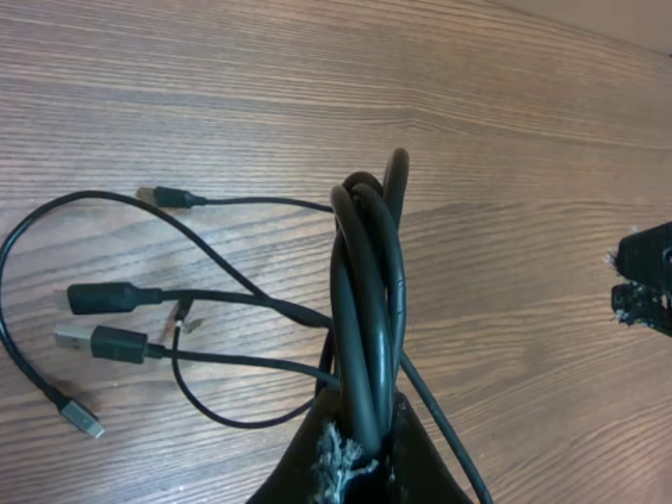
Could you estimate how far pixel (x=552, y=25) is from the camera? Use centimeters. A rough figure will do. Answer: 60 cm
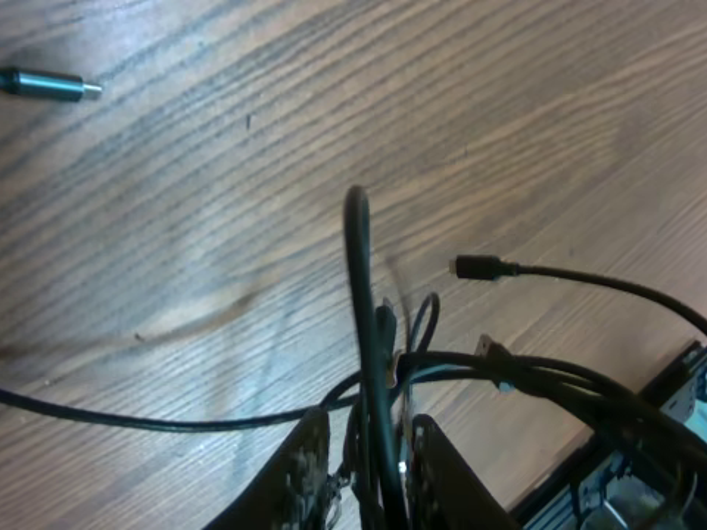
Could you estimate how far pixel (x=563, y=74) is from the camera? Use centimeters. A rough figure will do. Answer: 31 cm
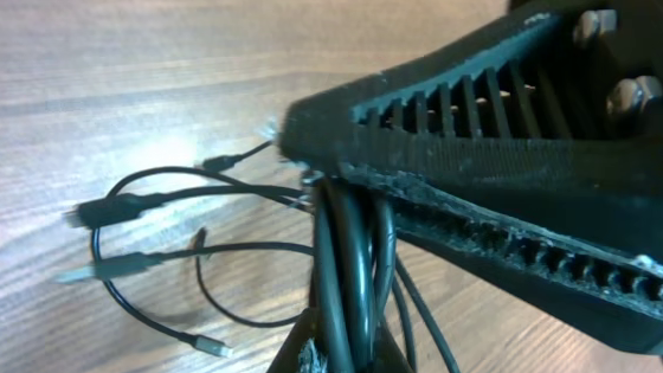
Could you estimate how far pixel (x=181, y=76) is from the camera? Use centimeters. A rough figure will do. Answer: 37 cm
